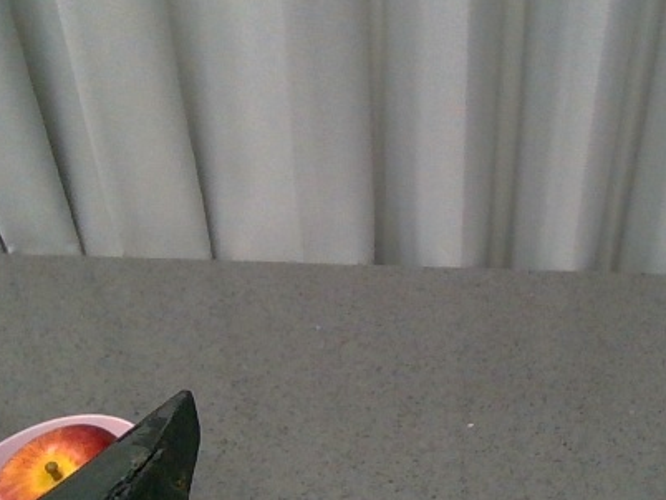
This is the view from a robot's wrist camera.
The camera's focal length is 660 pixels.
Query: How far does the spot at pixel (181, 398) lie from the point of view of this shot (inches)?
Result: 4.0 in
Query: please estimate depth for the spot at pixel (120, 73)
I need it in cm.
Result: 62.0 cm
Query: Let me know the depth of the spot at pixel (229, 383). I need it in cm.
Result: 55.2 cm
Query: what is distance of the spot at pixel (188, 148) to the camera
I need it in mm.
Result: 673 mm
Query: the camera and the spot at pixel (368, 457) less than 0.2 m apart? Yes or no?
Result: no
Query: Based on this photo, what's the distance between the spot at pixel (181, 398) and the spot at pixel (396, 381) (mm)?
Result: 450 mm
